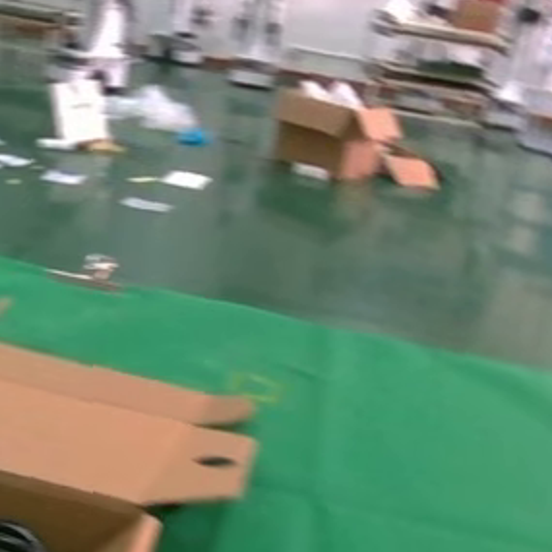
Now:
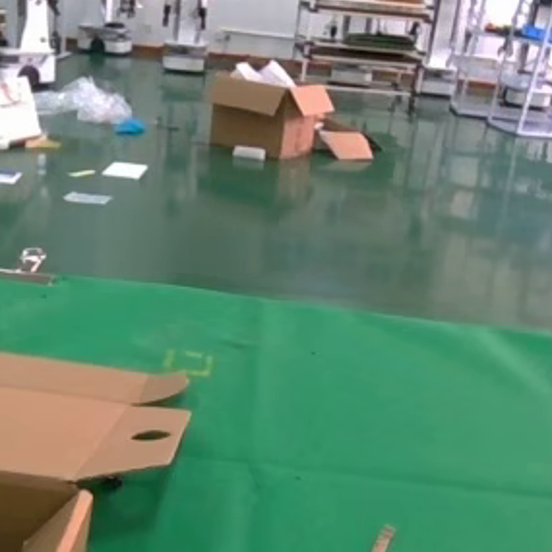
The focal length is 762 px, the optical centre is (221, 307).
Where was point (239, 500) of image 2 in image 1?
[300, 537]
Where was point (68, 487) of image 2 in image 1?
[133, 510]
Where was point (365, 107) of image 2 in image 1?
[430, 134]
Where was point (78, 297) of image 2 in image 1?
[144, 308]
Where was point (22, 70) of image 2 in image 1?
[92, 73]
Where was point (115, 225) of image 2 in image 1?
[172, 234]
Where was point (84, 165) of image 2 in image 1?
[145, 171]
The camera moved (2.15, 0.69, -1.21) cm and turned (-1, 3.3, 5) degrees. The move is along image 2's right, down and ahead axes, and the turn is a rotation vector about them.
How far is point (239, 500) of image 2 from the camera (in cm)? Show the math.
In image 1: (300, 537)
Lens distortion: small
Without the rotation = (300, 537) rotated by (1, -3.3, -5) degrees = (275, 516)
Parallax in x = 275 − 239 = 36 px
Pixels from centre = 275 − 221 = 54 px
Depth = (focal length × move right − pixels from centre × move ahead) / parallax = (762 × 2.15 − 54 × (-1.21)) / 36 = (1638.3 − (-65.34)) / 36 = 1703.64 / 36 = 47.3 cm
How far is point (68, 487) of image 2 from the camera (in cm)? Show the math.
In image 1: (133, 510)
Lens distortion: small
Without the rotation = (133, 510) rotated by (1, -3.3, -5) degrees = (106, 506)
Parallax in x = 106 − 68 = 38 px
Pixels from centre = 106 − 221 = -115 px
Depth = (focal length × move right − pixels from centre × move ahead) / parallax = (762 × 2.15 − (-115) × (-1.21)) / 38 = (1638.3 − 139.15) / 38 = 1499.15 / 38 = 39.5 cm
